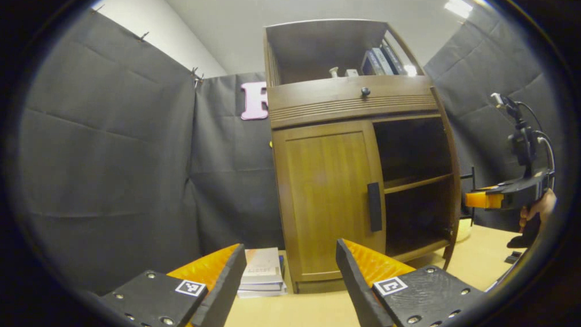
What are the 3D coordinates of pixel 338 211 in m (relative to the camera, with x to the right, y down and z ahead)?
(0.131, 0.147, 0.470)

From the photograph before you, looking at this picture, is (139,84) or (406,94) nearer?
(406,94)

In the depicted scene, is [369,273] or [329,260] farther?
[329,260]

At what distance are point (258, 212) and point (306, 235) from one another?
1.904ft

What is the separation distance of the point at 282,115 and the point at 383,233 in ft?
1.591

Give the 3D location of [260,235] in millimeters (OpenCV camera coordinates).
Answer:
(-173, 475, 985)

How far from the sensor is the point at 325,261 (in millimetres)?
461

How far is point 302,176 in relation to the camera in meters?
0.490

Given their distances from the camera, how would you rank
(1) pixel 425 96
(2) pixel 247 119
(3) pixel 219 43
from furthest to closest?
(3) pixel 219 43
(2) pixel 247 119
(1) pixel 425 96

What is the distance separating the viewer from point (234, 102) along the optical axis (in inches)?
45.59

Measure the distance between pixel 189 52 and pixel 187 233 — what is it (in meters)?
2.107

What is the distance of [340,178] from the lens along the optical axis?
47.7cm

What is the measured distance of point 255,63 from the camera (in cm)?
246.7

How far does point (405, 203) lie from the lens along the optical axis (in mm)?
769

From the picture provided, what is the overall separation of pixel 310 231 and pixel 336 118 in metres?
0.364

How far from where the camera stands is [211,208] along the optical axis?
960mm

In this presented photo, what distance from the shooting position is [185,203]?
860 mm

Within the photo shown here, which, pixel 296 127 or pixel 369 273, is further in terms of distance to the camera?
pixel 296 127

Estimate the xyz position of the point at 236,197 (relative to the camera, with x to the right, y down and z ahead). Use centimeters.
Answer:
(-30.8, 22.5, 99.9)

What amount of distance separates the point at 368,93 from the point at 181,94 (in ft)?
3.786

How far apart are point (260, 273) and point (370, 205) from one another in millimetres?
426

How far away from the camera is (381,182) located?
1.497 ft

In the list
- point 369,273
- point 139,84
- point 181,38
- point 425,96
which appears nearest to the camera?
point 369,273
